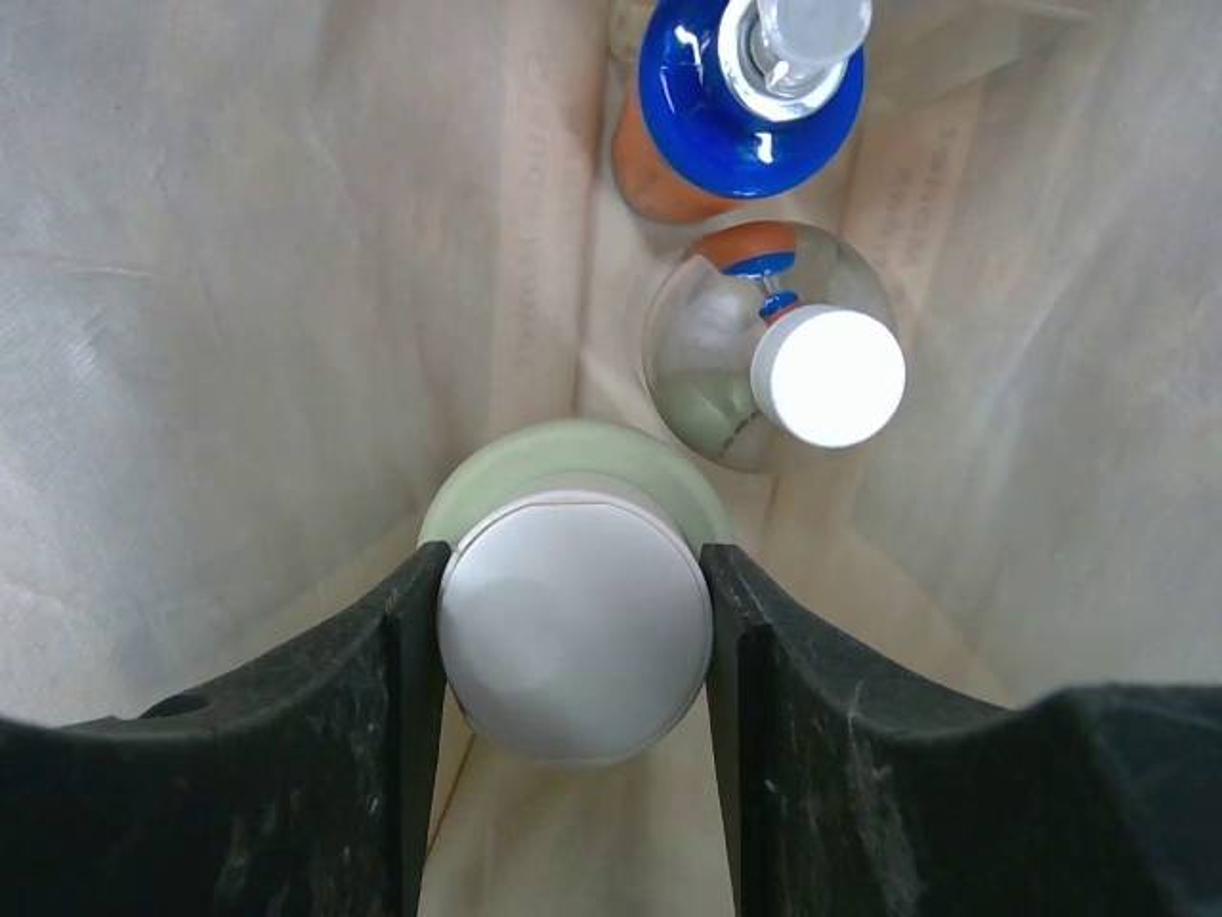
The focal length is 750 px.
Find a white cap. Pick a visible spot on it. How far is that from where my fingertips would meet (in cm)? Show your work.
Where the fingertips would meet: pixel (580, 554), depth ~ 14.9 cm
White cap: pixel (829, 373), depth ~ 16.3 cm
Ahead = object depth - fingertip depth = 16.3 - 14.9 = 1.4 cm
Right of the fingertips ~ 5.3 cm
Down from the fingertips ~ -3.7 cm
Straight-line distance = sqrt(ahead**2 + right**2 + down**2) = sqrt(1.4**2 + 5.3**2 + (-3.7)**2) = 6.6 cm
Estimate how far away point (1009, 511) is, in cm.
18.9
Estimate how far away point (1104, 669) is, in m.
0.142
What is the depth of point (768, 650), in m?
0.095
